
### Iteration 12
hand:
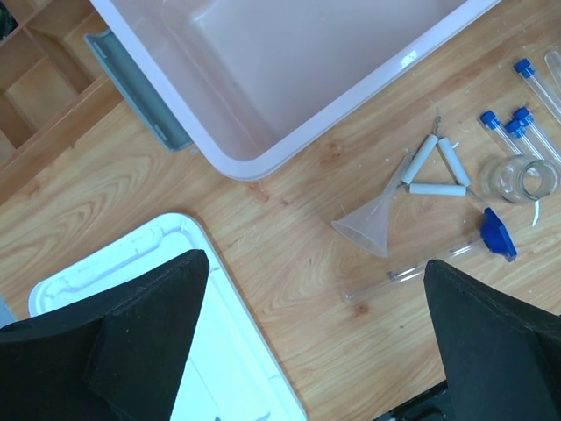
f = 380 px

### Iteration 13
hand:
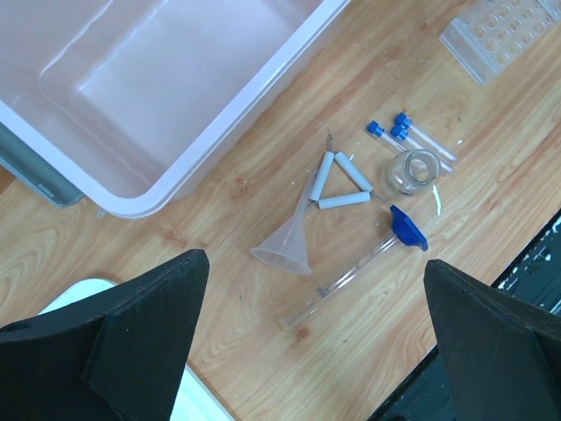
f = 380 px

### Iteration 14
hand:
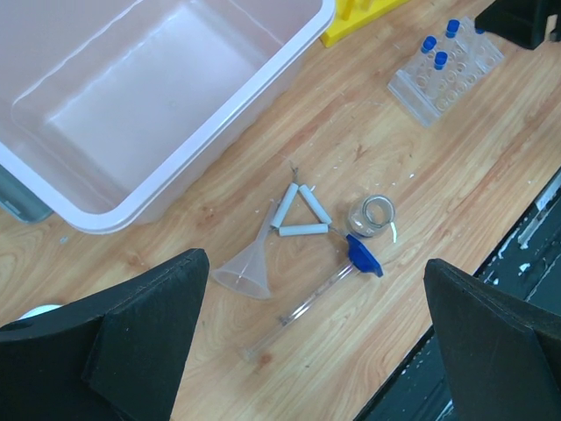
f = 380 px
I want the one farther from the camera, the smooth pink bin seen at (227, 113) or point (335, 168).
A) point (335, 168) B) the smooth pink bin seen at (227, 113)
A
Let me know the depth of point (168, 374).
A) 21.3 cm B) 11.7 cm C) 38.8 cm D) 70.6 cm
B
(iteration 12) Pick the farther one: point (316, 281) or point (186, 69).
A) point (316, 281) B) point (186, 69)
A
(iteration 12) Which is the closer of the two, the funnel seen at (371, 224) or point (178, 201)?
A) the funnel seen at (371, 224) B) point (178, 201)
A
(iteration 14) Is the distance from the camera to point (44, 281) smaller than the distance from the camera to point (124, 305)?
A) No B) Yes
A
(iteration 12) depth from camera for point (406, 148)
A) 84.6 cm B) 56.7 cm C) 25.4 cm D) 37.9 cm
D
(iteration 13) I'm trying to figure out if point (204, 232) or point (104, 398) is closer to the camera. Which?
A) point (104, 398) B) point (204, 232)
A
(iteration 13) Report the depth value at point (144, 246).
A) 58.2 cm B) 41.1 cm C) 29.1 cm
B
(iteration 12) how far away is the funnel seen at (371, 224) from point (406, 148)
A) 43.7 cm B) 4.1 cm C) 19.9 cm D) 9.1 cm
D
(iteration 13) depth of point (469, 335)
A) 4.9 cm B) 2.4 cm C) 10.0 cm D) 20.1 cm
C
